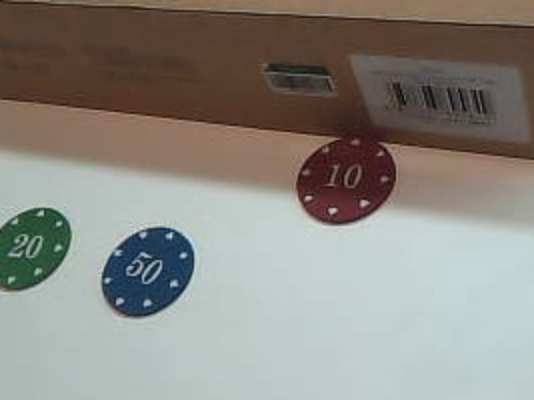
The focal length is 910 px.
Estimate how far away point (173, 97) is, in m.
0.382
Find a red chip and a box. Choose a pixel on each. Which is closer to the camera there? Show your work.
Red chip: pixel (347, 175), depth ≈ 34.9 cm
Box: pixel (423, 15), depth ≈ 29.2 cm
Depths: 29.2 < 34.9
Closer: box
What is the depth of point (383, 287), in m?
0.318
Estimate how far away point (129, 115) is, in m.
0.408
